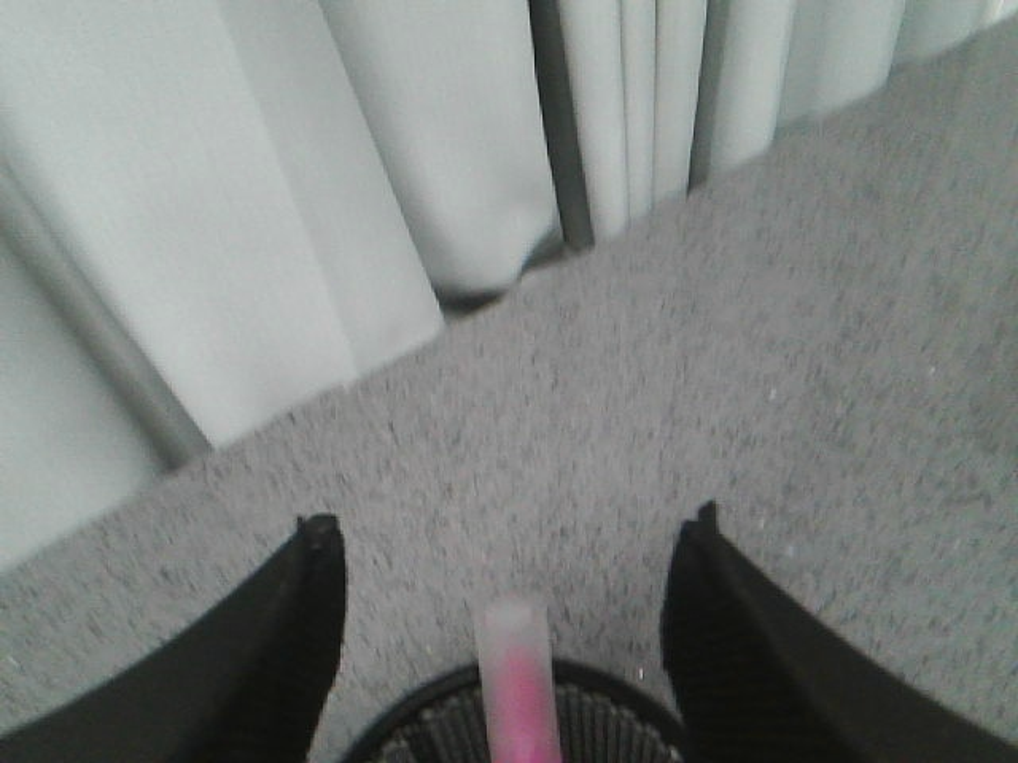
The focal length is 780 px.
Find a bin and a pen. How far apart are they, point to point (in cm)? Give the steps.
Bin: at (597, 717), depth ≈ 16.7 cm
Pen: at (520, 685), depth ≈ 16.2 cm
Difference in the image plane ≈ 1.8 cm
Depth difference = 16.7 - 16.2 = 0.5 cm
Straight-line distance = sqrt(difference in the image plane^2 + depth difference^2) = sqrt(1.8^2 + 0.5^2) = 1.9 cm
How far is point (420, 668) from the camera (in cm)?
27.1
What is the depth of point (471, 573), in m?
0.30
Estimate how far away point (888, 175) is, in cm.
46.7
